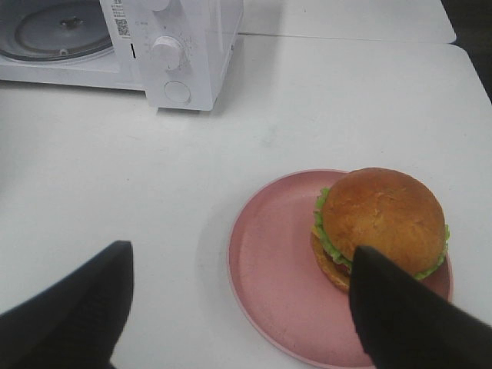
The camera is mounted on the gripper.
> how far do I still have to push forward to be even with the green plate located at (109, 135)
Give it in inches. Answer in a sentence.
I can't answer that: there isn't a green plate in the photo.
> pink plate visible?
yes
